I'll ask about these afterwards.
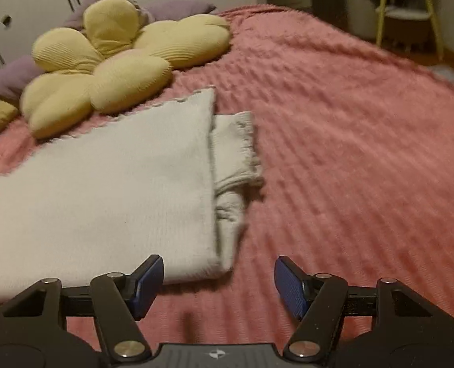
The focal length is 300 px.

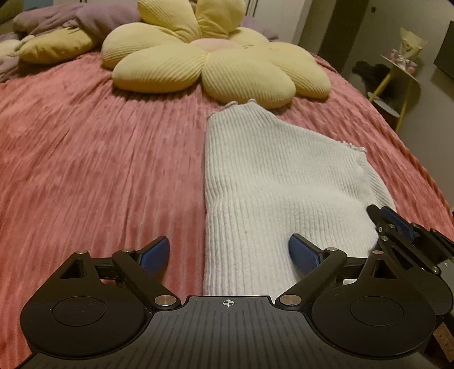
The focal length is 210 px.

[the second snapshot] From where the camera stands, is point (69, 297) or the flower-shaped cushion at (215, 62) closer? point (69, 297)
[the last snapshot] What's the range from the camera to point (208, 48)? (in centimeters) 37.2
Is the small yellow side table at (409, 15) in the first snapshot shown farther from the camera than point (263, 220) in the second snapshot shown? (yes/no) Yes.
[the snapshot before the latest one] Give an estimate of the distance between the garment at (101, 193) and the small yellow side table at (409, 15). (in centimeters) 197.6
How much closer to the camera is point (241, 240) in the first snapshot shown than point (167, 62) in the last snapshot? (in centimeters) 7.5
